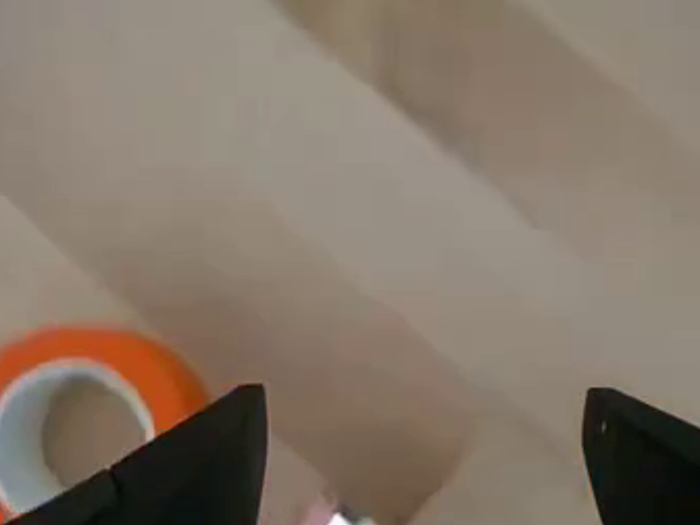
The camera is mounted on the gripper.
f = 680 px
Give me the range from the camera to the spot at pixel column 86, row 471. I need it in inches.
7.4 inches
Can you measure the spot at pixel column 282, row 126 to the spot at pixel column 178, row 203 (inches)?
1.5 inches
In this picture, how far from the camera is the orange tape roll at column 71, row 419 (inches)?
7.5 inches
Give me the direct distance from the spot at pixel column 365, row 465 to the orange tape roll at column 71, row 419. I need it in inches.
3.3 inches
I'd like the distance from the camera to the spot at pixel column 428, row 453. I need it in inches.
7.3 inches
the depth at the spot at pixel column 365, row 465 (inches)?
7.3 inches
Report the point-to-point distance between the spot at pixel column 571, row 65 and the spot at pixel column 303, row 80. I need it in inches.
3.1 inches
